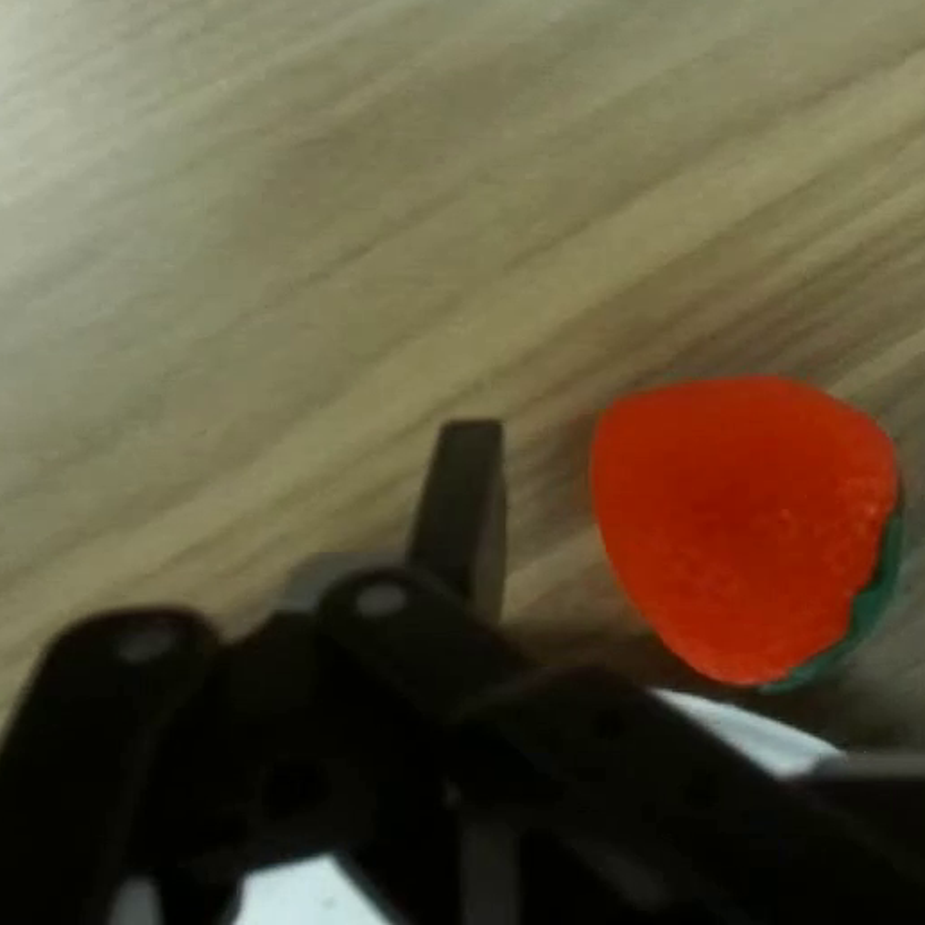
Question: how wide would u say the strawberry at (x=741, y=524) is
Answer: About 42 millimetres, judging by the image.

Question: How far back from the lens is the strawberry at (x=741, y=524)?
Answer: That's 179 millimetres.

